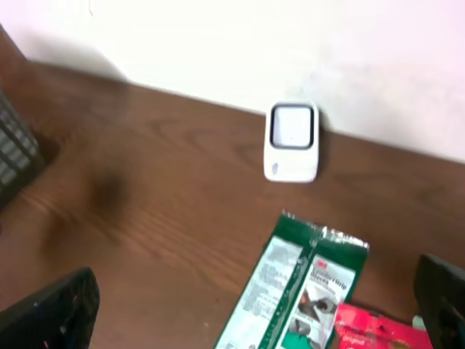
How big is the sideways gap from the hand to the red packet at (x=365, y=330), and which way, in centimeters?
Right 14.5 centimeters.
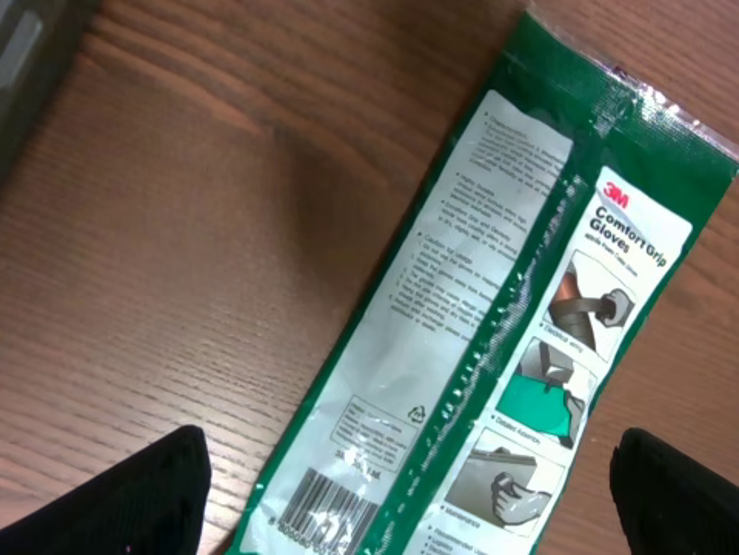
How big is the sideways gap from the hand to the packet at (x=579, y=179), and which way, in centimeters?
Right 8.4 centimeters.
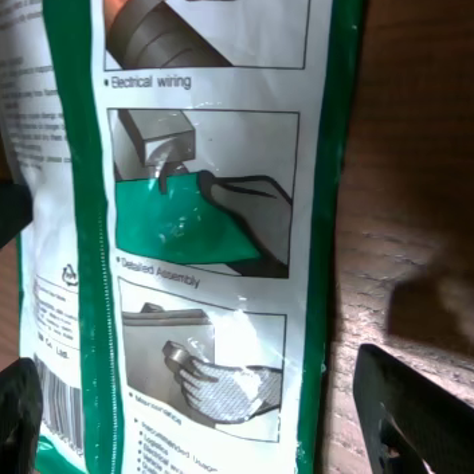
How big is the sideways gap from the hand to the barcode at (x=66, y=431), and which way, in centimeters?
Left 4.7 centimeters.
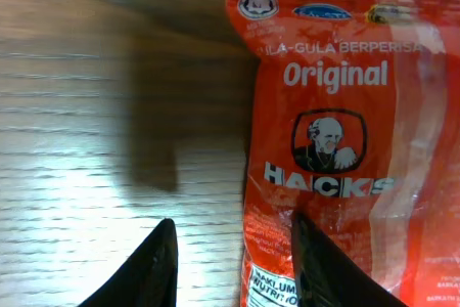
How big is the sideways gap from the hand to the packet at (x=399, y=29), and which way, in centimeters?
Right 5.2 centimeters.
